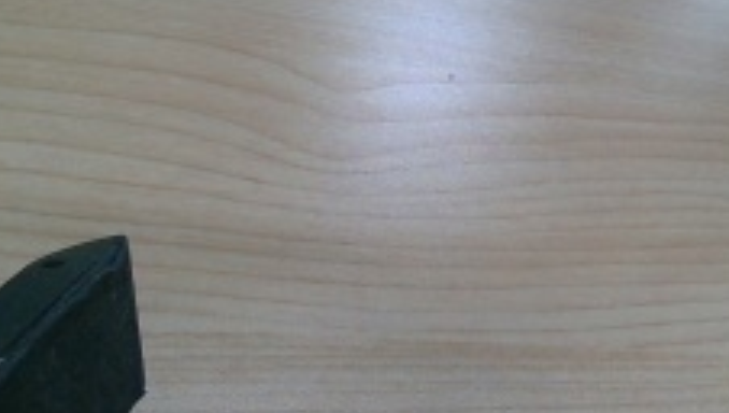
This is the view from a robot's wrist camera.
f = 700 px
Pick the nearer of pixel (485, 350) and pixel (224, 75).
pixel (485, 350)
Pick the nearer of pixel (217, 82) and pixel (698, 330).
pixel (698, 330)
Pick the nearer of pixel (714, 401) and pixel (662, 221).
pixel (714, 401)
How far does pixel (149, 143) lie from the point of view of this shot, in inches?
6.2
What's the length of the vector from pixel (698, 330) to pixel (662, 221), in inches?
1.3
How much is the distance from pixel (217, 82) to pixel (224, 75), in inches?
0.1
